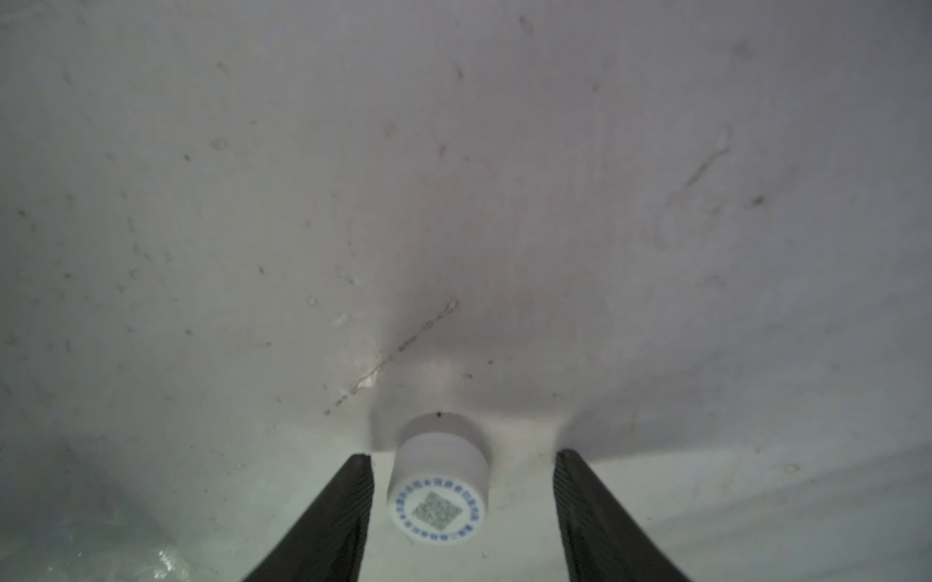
Along the camera's viewing axis, the small round white plastic cap at pixel (438, 490) is nine centimetres out.
The real width of the small round white plastic cap at pixel (438, 490) is roughly three centimetres.
